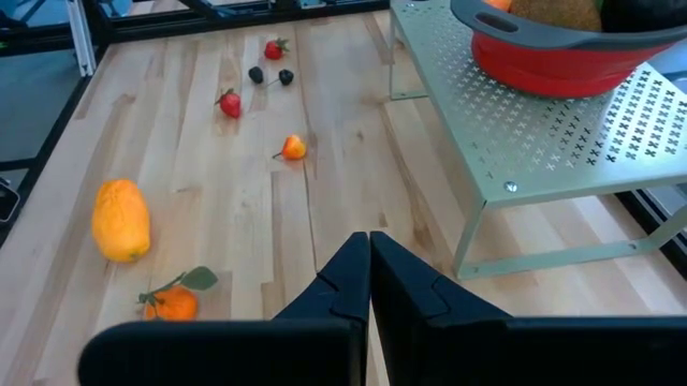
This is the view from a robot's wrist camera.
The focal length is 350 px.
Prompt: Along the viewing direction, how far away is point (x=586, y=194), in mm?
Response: 256 mm

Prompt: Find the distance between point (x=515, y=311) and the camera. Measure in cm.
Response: 33.2 cm

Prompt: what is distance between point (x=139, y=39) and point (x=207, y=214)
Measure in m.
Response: 0.500 m

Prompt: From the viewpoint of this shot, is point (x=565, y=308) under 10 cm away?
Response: no

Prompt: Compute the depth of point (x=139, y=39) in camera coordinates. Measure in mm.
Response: 696 mm

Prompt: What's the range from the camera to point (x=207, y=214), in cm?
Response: 41.9 cm

